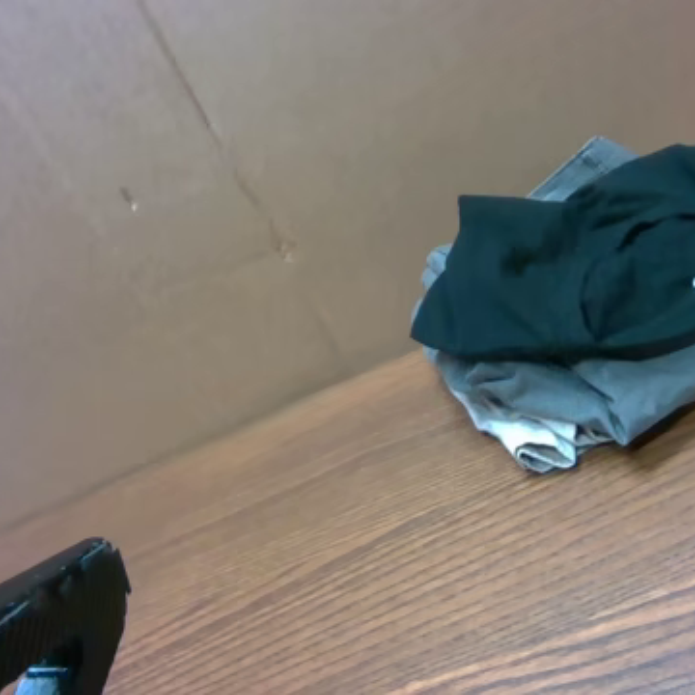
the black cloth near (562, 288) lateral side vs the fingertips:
right
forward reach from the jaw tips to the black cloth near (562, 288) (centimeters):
29
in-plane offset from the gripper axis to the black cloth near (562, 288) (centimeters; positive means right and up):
(9, -6)
